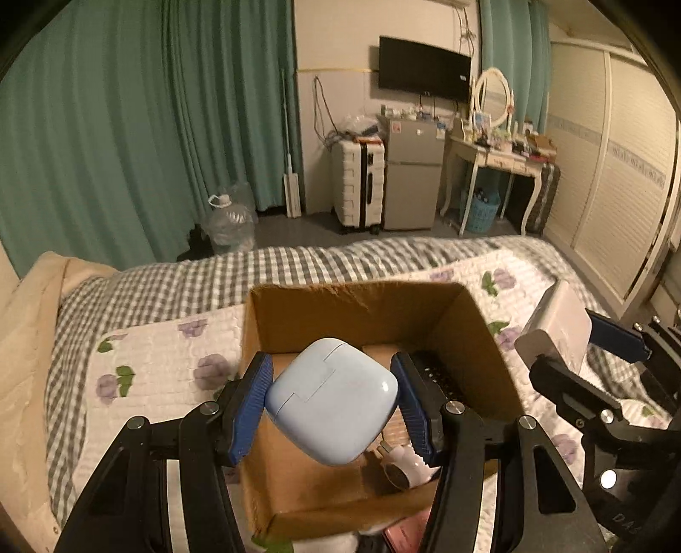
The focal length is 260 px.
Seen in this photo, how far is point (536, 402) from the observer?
214 mm

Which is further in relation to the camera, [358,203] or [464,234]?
[464,234]

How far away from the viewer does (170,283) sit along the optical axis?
375 mm

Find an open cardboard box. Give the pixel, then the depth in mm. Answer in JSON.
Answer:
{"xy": [481, 340], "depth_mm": 220}

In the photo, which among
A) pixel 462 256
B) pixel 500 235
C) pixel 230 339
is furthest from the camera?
pixel 500 235

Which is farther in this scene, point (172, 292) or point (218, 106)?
point (218, 106)

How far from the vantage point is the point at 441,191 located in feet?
6.197

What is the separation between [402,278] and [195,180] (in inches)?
76.12

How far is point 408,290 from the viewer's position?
244 mm

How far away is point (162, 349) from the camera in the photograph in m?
0.281

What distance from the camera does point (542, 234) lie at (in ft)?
5.791

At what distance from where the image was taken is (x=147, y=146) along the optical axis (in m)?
1.084

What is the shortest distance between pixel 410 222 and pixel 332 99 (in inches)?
41.00

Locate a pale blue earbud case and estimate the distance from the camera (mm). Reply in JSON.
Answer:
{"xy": [332, 400], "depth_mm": 89}

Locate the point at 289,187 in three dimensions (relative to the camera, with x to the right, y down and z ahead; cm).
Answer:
(-31.3, -79.8, 189.1)

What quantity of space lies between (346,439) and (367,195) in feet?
5.363

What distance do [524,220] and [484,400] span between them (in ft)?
7.167

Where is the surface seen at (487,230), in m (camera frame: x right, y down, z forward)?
(1.261, -0.484, 1.787)

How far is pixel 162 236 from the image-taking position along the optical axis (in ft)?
4.407

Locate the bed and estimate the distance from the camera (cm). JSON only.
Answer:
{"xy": [170, 366], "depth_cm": 26.9}
